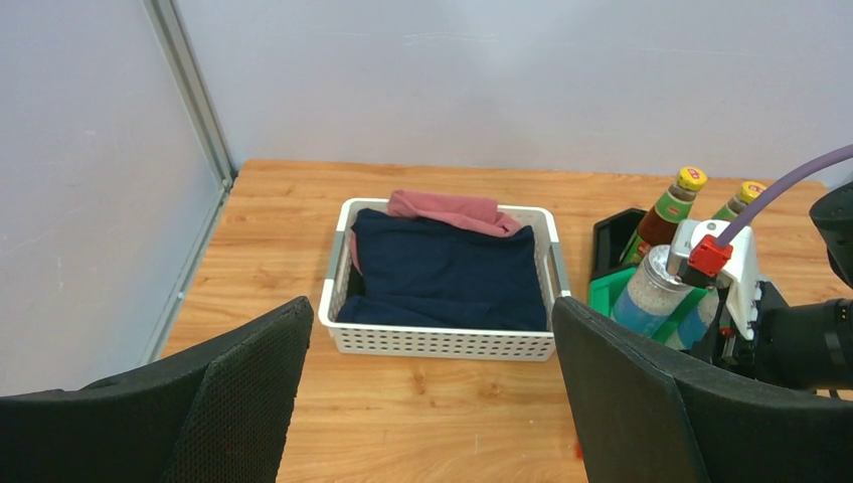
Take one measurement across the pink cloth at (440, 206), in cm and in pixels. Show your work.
Physical span ≈ 18.2 cm
Edges: (391, 197), (518, 222)
Span in pixels = √((518 − 391)² + (222 − 197)²) = 129 px
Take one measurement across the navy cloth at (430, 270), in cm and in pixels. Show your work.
Physical span ≈ 23.9 cm
Edges: (359, 265), (537, 279)
Span in pixels = √((537 − 359)² + (279 − 265)²) = 179 px
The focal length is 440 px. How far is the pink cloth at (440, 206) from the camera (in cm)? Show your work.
Distance from the camera = focal length × physical span / span in pixels = 440 × 18.2 / 129 = 62.1 cm
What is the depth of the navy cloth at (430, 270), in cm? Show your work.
Distance from the camera = focal length × physical span / span in pixels = 440 × 23.9 / 179 = 58.7 cm
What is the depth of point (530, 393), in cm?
52.8
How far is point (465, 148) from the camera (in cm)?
77.9
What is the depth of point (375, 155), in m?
0.790
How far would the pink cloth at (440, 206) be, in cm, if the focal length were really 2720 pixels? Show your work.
Distance from the camera = focal length × physical span / span in pixels = 2720 × 18.2 / 129 = 383.8 cm
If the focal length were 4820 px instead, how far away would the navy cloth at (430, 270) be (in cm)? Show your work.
Distance from the camera = focal length × physical span / span in pixels = 4820 × 23.9 / 179 = 643.6 cm
